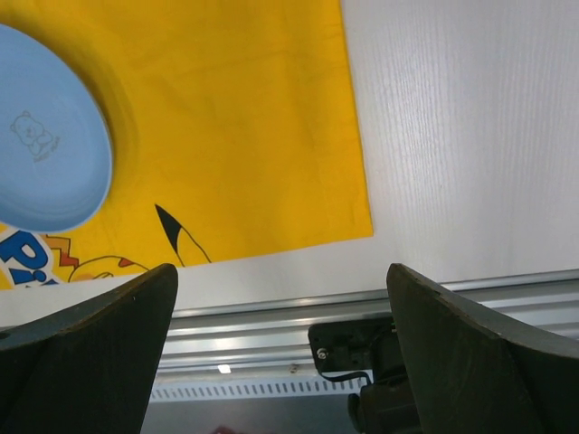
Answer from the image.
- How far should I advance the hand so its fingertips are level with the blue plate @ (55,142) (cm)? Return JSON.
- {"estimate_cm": 20.6}
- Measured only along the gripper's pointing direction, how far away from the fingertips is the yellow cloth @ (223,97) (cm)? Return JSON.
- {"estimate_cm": 21.0}
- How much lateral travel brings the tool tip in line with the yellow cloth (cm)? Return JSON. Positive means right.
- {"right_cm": -5.5}
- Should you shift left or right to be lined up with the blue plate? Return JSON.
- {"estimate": "left"}
